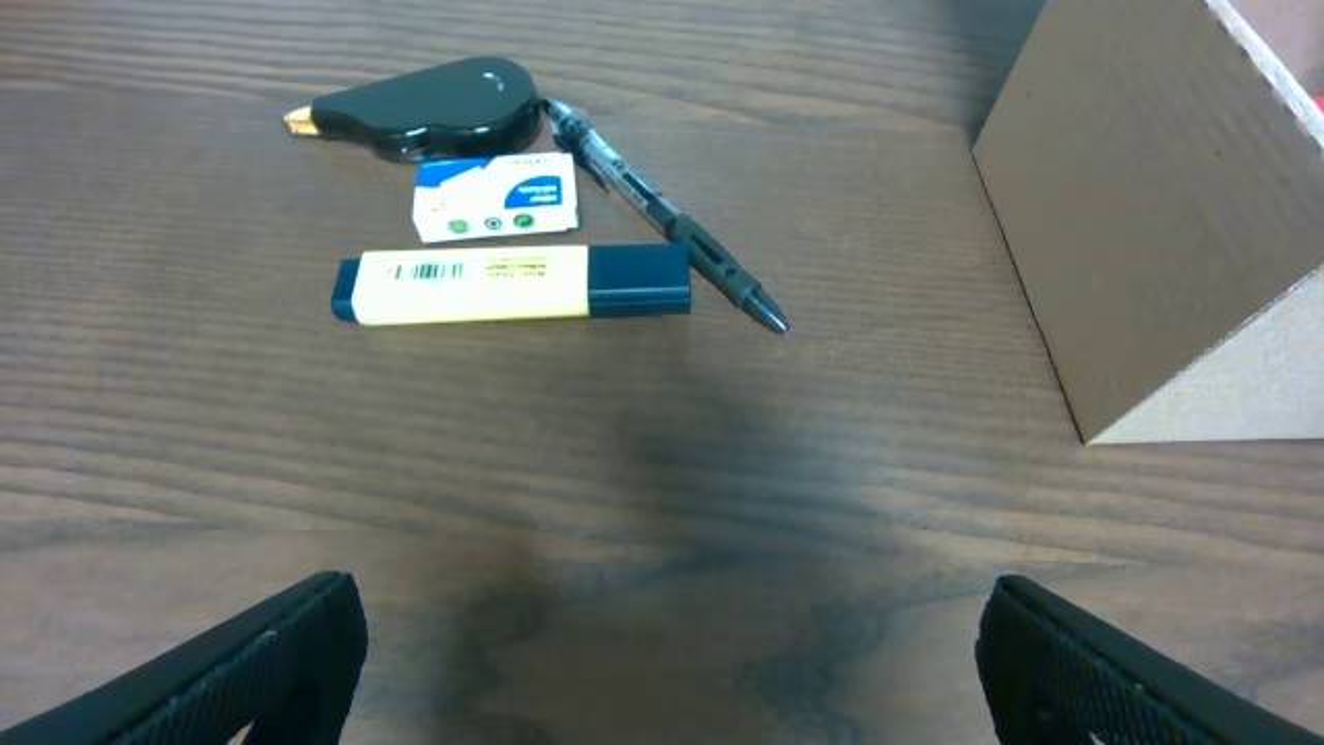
the yellow highlighter at (509, 288) width, estimated (millimetres):
25
measured depth of the white eraser at (491, 201) (millimetres):
232
the dark pen at (663, 214) camera distance (millimetres):
242
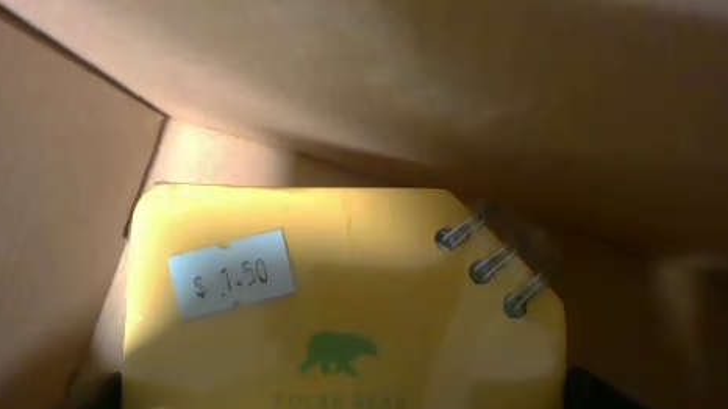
the paper sticker at (231, 275) width, estimated (millimetres):
10
measured depth of the yellow notebook at (339, 308) (millimetres):
87
the paper sticker at (231, 275) camera distance (millimetres):
88
